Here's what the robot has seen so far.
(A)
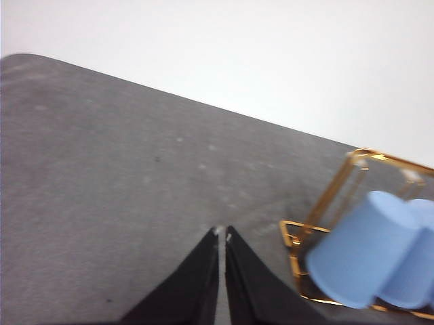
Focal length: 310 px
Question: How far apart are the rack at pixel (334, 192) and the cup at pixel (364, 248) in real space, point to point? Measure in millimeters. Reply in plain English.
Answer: Roughly 78 mm.

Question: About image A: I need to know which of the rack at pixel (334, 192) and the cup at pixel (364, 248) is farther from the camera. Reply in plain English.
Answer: It's the rack.

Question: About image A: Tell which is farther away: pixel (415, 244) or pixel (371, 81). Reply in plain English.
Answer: Pixel (371, 81) is the farther one.

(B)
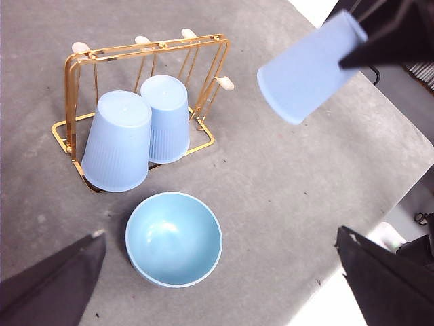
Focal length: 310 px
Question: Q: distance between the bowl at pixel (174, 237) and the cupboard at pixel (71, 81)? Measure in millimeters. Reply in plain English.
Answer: That's roughly 232 mm.

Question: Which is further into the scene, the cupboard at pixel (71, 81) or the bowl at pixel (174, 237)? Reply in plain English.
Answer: The bowl lies farther out.

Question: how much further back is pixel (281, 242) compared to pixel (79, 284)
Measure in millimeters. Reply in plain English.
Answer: Roughly 396 mm farther from the camera.

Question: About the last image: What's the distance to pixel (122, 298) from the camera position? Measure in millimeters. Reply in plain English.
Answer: 371 mm or so.

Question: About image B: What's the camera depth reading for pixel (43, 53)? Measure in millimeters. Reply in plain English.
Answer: It's roughly 531 mm from the lens.

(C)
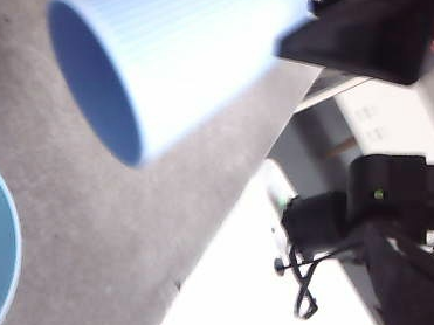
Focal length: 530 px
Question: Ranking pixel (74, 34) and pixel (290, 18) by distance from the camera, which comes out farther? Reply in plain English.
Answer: I think pixel (290, 18).

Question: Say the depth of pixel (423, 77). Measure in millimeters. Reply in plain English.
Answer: Roughly 273 mm from the viewpoint.

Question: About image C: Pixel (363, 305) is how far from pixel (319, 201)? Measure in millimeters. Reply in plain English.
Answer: Straight line: 187 mm.

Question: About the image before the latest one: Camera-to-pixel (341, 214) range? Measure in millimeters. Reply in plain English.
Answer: Roughly 584 mm from the viewpoint.

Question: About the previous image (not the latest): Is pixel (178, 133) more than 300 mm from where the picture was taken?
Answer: Yes.

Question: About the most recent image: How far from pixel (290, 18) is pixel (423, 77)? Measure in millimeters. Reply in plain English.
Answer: About 86 mm apart.

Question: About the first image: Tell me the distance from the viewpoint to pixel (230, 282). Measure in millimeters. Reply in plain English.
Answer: It's about 106 mm away.

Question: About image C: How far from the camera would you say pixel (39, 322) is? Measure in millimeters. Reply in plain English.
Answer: Estimated at 335 mm.

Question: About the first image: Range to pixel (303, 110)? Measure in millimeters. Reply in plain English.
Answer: Maybe 778 mm.

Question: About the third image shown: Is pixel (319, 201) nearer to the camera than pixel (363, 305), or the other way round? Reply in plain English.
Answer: That would be pixel (319, 201).

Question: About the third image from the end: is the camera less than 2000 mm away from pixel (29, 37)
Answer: Yes.

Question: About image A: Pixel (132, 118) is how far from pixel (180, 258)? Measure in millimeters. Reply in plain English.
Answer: Straight line: 328 mm.

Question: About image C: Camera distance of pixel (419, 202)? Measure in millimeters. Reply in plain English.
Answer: Pixel (419, 202) sits about 524 mm away.

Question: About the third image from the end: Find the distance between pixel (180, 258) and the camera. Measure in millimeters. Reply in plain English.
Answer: It's roughly 365 mm from the lens.

